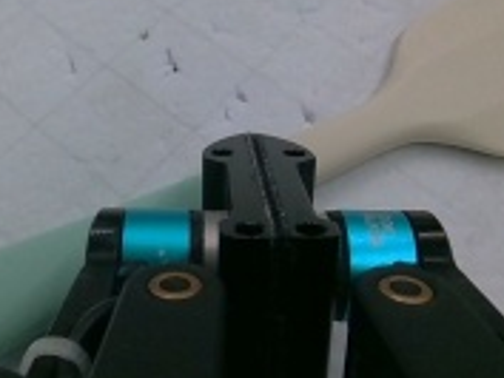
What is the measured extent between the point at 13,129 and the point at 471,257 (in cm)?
9.1

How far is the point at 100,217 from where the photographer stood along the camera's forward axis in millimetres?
82

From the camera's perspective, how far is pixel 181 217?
8.3 centimetres

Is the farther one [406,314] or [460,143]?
[460,143]

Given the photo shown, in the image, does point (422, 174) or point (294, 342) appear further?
point (422, 174)

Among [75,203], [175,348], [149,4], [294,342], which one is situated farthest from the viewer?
[149,4]

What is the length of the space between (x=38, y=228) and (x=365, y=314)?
0.065 m

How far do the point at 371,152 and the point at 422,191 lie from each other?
1.2 centimetres

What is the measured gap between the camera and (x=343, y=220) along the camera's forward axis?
0.276ft

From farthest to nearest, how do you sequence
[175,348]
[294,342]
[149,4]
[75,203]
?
[149,4]
[75,203]
[294,342]
[175,348]

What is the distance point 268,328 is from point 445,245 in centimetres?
2.5

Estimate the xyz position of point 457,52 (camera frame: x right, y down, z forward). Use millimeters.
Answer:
(46, -31, 142)

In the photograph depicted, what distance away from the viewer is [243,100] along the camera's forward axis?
12.8 cm

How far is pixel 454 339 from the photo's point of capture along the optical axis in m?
0.063

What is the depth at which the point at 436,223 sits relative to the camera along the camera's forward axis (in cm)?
8.4

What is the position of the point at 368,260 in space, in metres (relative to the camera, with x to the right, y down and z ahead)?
(0.015, 0.009, 0.081)

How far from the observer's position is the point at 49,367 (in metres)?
0.061

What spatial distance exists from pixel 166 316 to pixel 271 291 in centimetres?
1.8

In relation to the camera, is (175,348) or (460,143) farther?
(460,143)

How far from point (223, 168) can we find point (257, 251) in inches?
0.83

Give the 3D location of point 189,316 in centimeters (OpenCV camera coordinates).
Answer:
(-0.7, 1.3, 6.4)

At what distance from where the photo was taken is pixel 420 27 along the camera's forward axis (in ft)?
0.473

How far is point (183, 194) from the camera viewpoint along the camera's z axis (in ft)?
0.329
